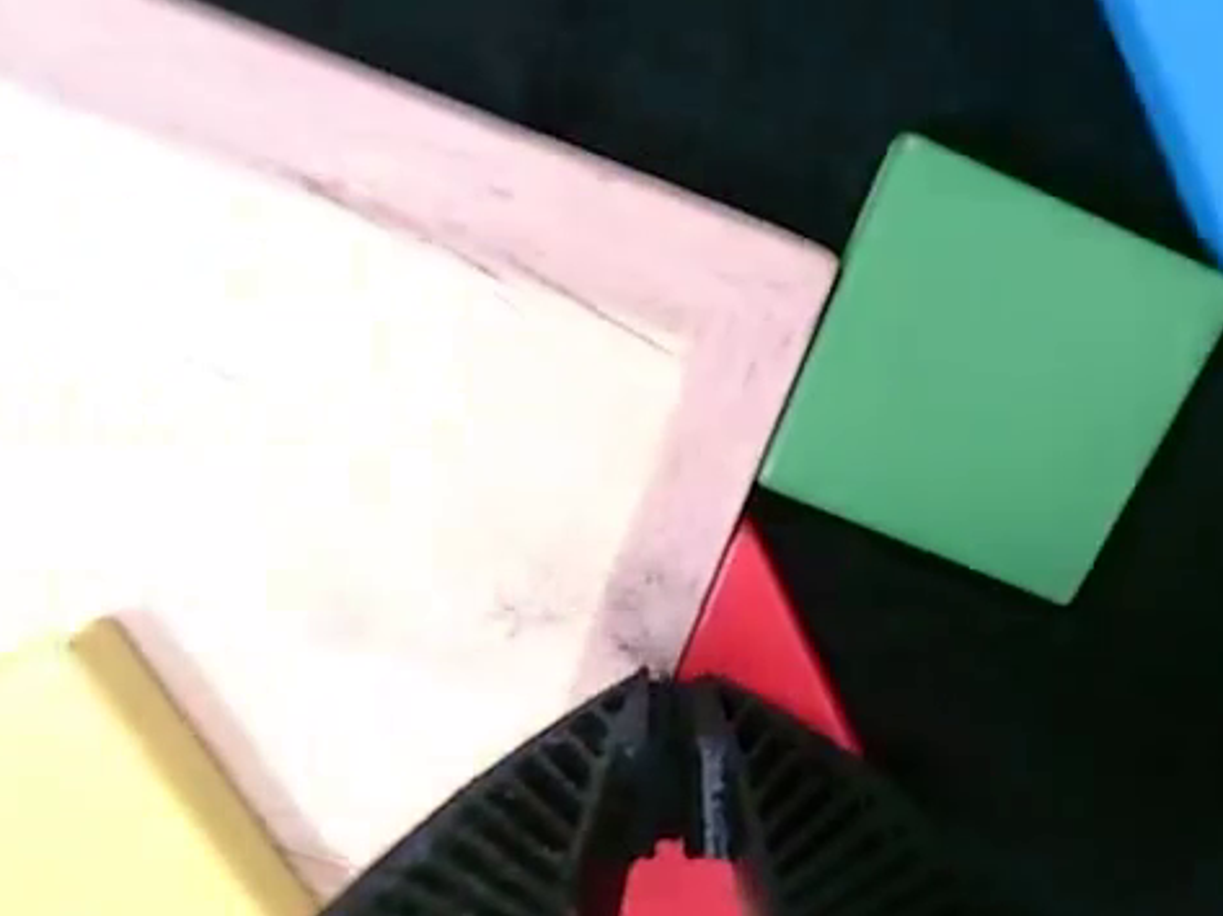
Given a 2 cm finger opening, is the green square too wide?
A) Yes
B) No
A
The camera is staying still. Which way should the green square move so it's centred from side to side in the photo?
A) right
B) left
B
